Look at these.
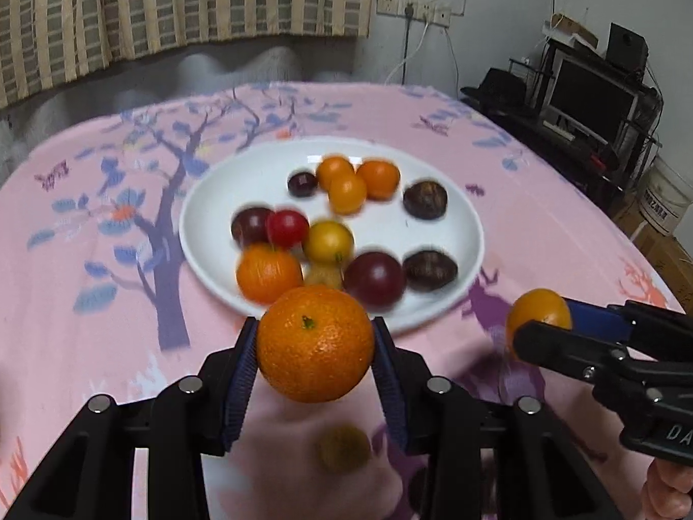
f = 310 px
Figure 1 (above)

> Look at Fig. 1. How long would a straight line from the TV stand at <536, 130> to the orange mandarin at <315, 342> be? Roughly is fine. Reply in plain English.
Just about 1161 mm.
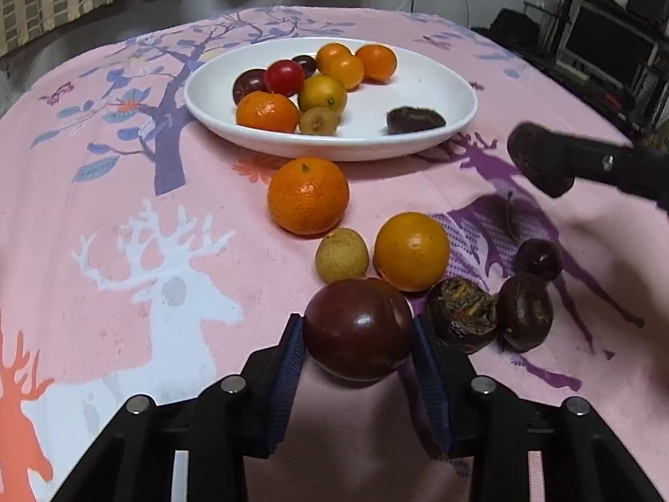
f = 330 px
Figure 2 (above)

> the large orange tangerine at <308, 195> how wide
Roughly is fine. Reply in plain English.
roughly 43 mm
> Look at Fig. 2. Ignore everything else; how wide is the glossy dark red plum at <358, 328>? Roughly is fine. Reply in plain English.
38 mm or so.
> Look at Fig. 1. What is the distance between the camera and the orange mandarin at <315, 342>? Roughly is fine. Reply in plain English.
Looks like 99 mm.
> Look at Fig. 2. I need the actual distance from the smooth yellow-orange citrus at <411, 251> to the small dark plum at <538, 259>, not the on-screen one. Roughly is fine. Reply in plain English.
My estimate is 78 mm.
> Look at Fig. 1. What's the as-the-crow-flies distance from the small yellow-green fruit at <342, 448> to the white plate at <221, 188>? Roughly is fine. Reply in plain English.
About 244 mm apart.
